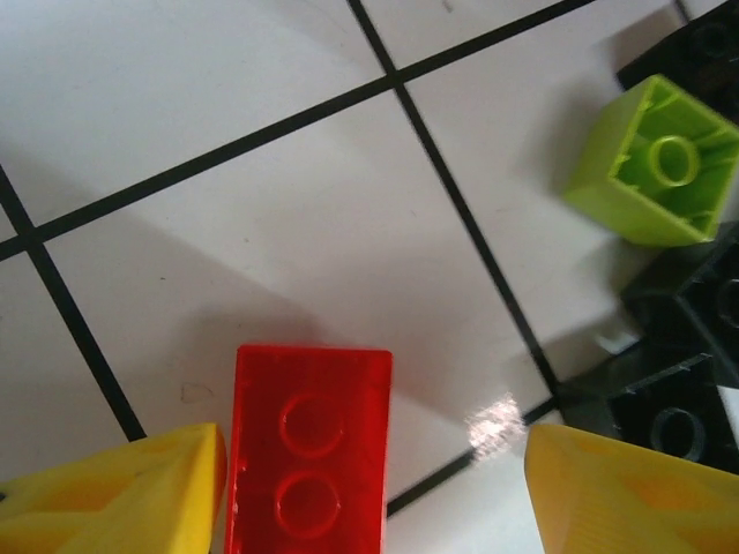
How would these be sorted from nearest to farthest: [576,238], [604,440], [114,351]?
[604,440], [114,351], [576,238]

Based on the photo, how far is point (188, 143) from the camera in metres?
0.114

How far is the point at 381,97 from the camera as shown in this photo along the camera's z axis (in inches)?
4.88

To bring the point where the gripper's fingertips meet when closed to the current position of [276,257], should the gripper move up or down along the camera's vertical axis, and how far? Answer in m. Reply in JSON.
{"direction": "up", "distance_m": 0.040}

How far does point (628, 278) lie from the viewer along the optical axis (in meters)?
0.134

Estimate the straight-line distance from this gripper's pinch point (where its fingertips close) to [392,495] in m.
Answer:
0.032

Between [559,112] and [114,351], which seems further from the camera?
[559,112]

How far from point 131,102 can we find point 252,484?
0.094 metres

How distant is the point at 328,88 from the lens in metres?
0.121

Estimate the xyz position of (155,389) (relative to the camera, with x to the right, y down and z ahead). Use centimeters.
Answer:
(-5.1, 2.6, 10.8)

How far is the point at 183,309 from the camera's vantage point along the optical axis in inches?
4.35

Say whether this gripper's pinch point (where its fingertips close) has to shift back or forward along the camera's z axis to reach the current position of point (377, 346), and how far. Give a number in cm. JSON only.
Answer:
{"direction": "forward", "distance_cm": 2.5}

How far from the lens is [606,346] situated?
131mm

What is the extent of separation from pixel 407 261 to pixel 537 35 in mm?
80

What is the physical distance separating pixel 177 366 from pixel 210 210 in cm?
3.9

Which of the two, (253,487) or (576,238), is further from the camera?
(576,238)

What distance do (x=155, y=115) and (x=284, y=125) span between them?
3.2 cm

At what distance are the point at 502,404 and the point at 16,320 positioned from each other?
4.79 inches

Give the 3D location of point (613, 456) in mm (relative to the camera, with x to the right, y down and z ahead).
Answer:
(41, 30, 76)

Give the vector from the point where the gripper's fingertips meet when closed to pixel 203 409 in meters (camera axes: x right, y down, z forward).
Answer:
(-0.041, -0.003, 0.016)

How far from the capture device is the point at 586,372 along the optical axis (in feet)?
0.421

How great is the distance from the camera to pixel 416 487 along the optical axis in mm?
118

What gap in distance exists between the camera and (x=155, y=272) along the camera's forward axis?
0.110m

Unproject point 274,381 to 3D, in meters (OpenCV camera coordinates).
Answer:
(-0.017, 0.019, 0.084)

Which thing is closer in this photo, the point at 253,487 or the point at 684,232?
the point at 253,487

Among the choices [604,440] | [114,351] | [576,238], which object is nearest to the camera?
[604,440]
